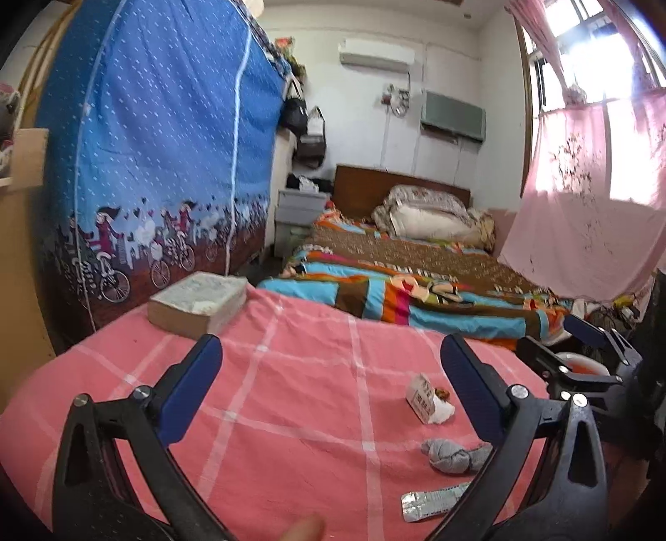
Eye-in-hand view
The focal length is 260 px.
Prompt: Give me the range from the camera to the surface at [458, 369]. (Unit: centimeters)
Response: 8.7cm

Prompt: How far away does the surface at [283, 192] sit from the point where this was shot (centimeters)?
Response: 210.5cm

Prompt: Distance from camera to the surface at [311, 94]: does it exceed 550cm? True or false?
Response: False

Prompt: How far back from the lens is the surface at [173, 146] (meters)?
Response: 0.639m

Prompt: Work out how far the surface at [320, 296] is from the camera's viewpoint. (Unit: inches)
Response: 23.2in

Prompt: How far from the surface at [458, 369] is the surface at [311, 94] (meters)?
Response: 2.850m

